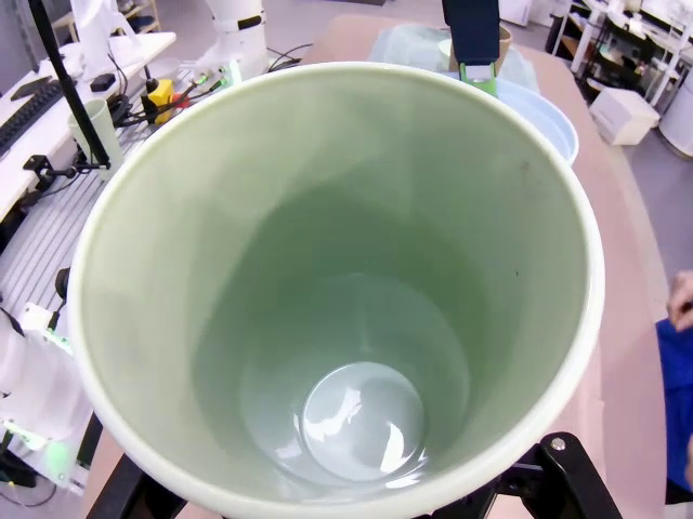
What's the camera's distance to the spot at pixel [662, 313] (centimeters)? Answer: 141.3 centimetres
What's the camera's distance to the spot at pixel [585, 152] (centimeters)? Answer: 57.8 centimetres
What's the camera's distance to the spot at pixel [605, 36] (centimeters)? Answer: 200.5 centimetres
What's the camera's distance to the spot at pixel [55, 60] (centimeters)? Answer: 41.0 centimetres
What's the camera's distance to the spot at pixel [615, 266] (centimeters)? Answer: 44.1 centimetres
